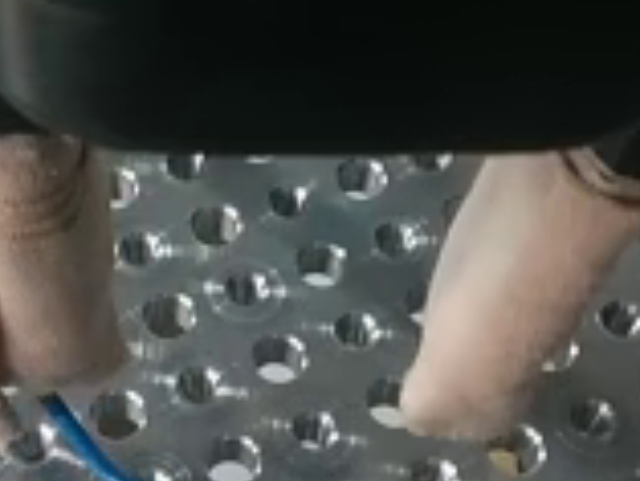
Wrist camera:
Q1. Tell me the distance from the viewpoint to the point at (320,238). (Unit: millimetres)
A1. approximately 218 mm

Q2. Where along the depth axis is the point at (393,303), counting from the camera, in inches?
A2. approximately 8.3 in

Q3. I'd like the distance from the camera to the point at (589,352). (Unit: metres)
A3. approximately 0.209 m

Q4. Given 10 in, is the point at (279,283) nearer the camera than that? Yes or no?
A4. yes

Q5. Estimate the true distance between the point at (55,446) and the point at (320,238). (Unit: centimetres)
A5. approximately 5.9 cm

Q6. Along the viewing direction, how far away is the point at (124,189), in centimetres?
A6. approximately 22.1 cm

